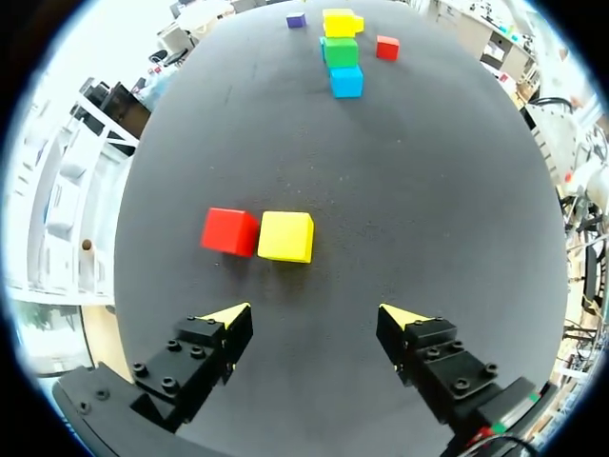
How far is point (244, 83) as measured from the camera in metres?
0.205

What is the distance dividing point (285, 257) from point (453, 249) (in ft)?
0.443

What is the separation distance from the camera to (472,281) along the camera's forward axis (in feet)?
0.427

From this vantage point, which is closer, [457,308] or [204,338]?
[204,338]

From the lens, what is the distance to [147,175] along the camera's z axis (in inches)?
7.61

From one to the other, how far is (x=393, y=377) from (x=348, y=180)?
17.0cm

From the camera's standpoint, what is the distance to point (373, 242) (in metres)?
0.148

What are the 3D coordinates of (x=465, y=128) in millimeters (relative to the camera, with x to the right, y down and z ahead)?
(177, -123, 159)

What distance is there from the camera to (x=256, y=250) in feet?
0.514

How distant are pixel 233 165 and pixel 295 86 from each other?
0.406 ft

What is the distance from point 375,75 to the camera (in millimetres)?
185

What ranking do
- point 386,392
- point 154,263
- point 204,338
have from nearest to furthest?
1. point 204,338
2. point 386,392
3. point 154,263

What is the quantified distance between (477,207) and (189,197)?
28.3 cm

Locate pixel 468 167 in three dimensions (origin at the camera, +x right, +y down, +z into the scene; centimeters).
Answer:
(15.7, -6.7, 15.0)

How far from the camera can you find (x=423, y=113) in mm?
167

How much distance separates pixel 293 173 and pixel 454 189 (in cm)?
14.8

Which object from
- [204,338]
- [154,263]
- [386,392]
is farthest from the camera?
[154,263]

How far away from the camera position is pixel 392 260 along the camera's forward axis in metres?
0.144

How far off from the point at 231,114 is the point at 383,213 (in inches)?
7.89

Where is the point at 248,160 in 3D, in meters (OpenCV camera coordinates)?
(-0.062, -0.069, 0.175)

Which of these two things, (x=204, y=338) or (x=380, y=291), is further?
(x=380, y=291)

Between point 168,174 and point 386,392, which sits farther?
point 168,174

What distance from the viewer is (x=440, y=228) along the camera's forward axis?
14.3 cm
